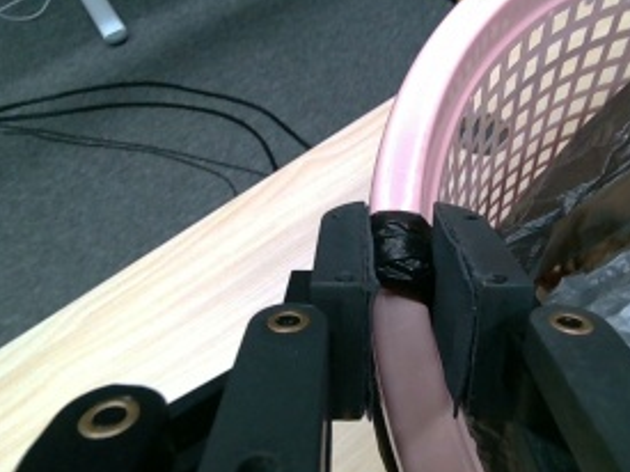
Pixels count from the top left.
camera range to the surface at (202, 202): 1.2m
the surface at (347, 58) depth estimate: 1.4m
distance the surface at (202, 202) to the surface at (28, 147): 0.5m
